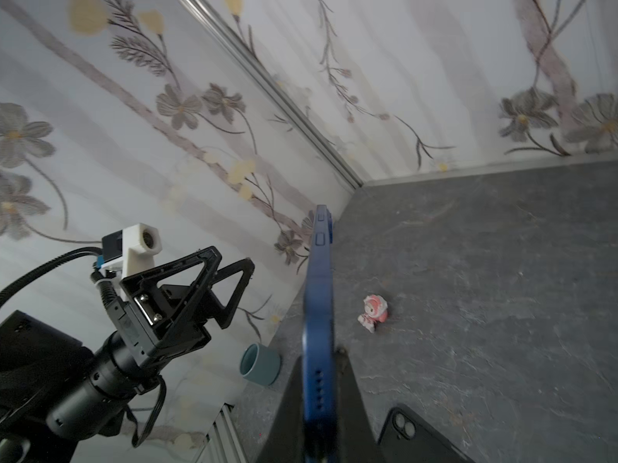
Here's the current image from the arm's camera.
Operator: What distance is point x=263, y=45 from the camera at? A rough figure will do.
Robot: Estimated at 0.64 m.
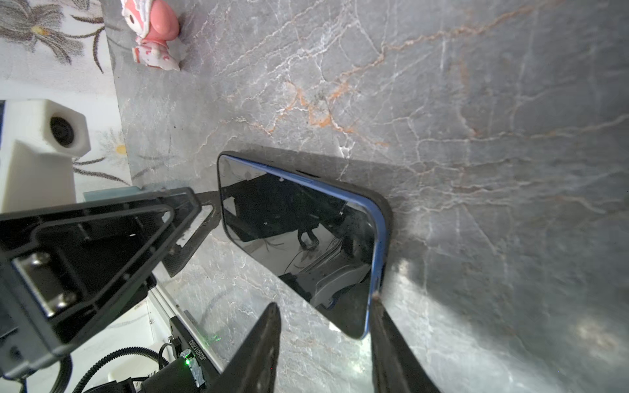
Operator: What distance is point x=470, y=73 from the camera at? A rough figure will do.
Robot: Estimated at 0.08 m.
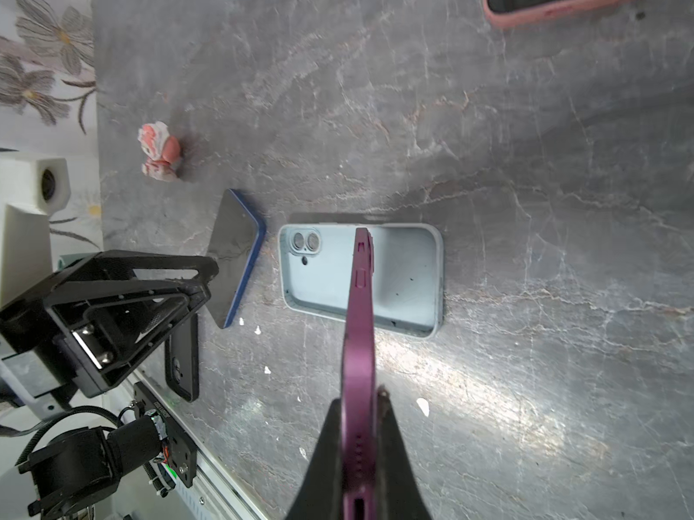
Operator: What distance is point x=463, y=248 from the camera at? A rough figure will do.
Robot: Estimated at 0.18 m.
